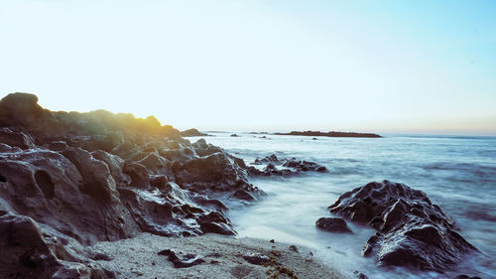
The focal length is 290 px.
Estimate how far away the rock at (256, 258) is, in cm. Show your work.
Edges: (242, 256), (270, 260)
Real span: about 38.3 cm
Span in the image = sqrt((270 - 242)^2 + (260 - 256)^2) = 28 px
Distance from the camera = focal length * real span / span in the image = 290 * 38.3 / 28 = 396.7 cm
